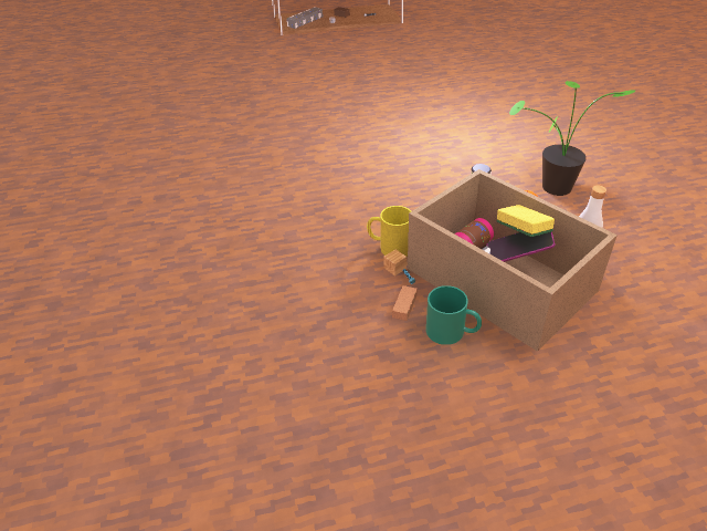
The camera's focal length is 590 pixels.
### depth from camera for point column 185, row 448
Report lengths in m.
~1.11m

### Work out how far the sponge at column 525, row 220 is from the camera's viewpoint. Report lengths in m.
~1.29m

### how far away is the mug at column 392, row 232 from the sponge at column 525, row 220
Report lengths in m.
~0.32m

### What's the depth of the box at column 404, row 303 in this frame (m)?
~1.33m

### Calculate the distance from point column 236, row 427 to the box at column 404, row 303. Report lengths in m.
~0.45m

